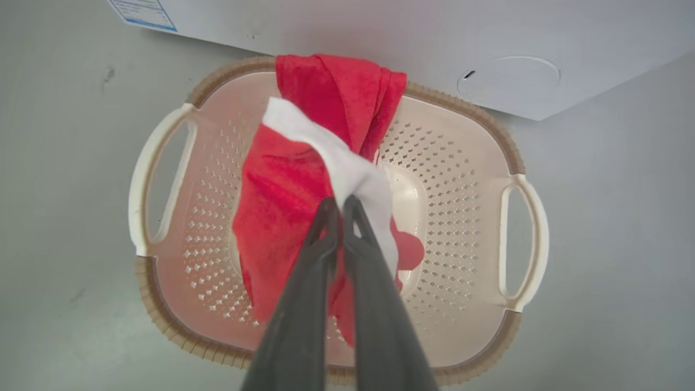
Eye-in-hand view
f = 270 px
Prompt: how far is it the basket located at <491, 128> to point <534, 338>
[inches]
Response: 12.9 inches

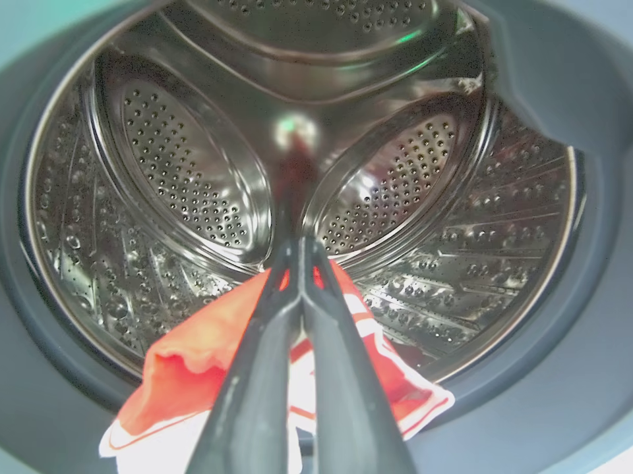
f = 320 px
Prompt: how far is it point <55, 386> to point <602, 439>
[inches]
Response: 11.5 inches

